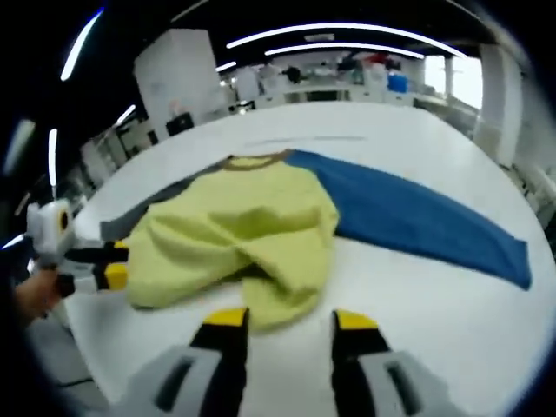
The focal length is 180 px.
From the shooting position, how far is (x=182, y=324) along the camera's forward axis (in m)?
0.128

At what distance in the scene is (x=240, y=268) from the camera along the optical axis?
0.150 meters

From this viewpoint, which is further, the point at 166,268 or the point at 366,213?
the point at 366,213

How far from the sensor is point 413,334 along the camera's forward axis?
92mm

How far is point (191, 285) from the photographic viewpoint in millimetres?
144

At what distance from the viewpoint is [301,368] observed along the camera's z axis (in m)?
0.096

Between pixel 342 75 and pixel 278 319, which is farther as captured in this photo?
pixel 342 75

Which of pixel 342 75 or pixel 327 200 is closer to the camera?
pixel 327 200

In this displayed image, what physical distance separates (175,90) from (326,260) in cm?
310.7

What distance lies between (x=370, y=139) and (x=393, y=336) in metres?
0.374

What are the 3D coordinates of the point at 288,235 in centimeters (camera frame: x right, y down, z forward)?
(0.2, 0.8, 15.7)

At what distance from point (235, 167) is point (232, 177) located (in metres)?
0.039

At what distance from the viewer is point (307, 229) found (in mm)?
163

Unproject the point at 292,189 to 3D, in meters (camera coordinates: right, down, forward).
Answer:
(0.007, -0.046, 0.230)

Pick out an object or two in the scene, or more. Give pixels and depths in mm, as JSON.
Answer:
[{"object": "blue sleeve", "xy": [417, 217], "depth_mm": 163}]

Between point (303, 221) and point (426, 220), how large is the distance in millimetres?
139

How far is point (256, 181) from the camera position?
0.865 ft

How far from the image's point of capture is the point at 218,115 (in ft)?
7.552
